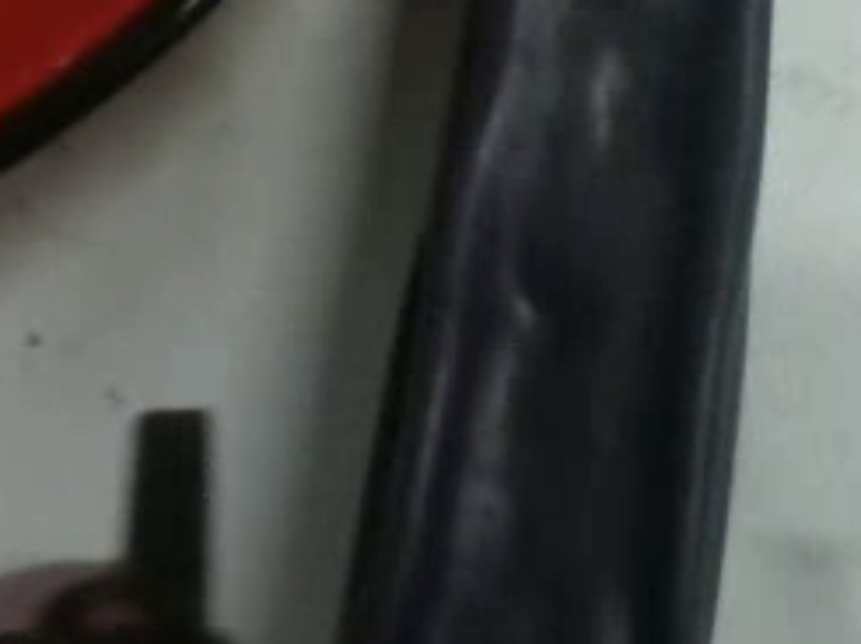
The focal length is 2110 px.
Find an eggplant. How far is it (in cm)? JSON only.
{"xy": [600, 299], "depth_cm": 20.5}
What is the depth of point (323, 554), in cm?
22.4
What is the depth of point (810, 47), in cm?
23.4
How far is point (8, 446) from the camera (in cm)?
22.9
